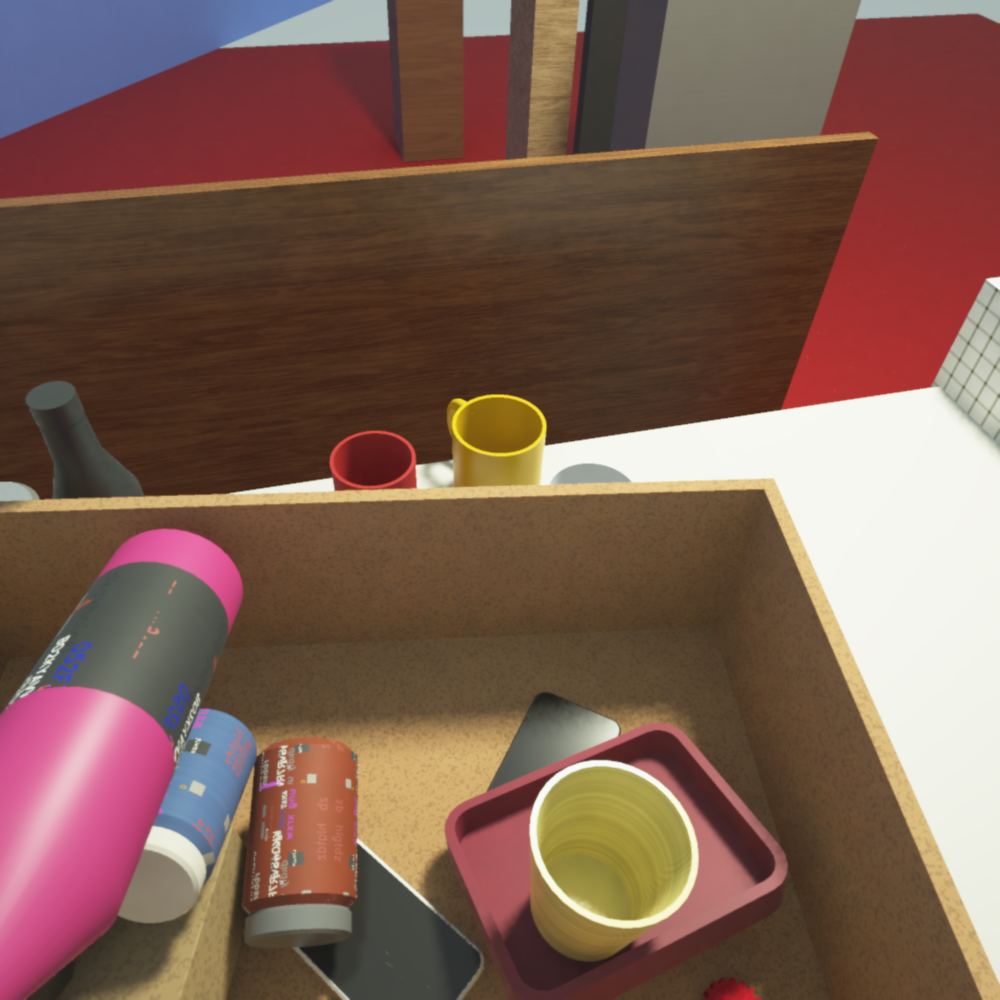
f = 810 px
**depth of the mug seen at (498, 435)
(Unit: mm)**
The camera is 805 millimeters from the mug seen at (498, 435).

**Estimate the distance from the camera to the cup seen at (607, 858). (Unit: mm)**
509 millimeters, roughly.

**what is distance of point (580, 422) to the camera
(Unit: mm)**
Somewhere near 1232 millimeters.

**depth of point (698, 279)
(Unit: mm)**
That's 1099 millimeters.

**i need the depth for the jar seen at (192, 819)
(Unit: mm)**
Its depth is about 436 millimeters.

